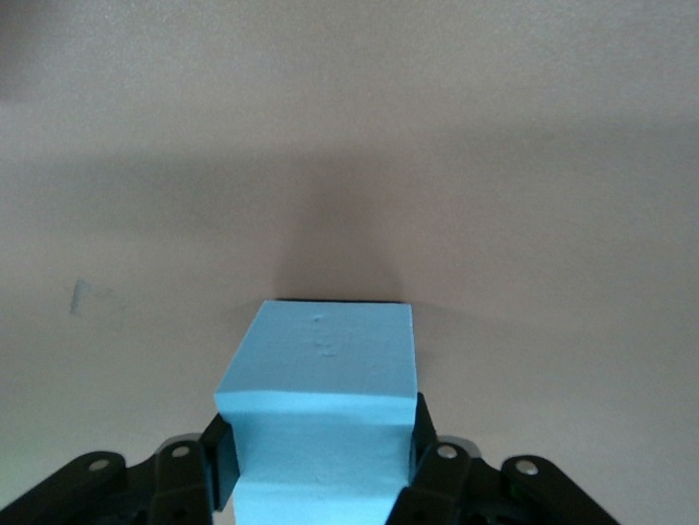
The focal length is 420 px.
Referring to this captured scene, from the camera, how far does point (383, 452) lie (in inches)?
5.15

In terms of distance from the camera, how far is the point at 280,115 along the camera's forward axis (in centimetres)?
15.1

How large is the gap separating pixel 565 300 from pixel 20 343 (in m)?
0.250

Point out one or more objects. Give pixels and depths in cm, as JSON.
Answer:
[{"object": "light blue held block", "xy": [322, 420], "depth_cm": 12.8}]

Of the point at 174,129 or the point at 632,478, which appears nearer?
the point at 174,129

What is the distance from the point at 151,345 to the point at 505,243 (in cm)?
16.2

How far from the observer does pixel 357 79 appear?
0.145 m

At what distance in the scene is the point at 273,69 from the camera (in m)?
0.145

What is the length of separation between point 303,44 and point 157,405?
7.04 inches

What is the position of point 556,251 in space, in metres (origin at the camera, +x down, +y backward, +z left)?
(-0.006, -0.163, -0.078)

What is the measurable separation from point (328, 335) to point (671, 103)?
0.140 m

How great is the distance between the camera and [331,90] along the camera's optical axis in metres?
0.147

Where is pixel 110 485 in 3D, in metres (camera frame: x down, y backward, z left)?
(0.053, -0.102, 0.059)

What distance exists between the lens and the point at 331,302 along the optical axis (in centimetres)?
17.9

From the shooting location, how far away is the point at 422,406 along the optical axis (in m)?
0.144

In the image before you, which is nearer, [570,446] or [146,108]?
[146,108]

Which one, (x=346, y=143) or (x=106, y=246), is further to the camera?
(x=106, y=246)

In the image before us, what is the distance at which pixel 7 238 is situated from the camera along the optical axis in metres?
0.180
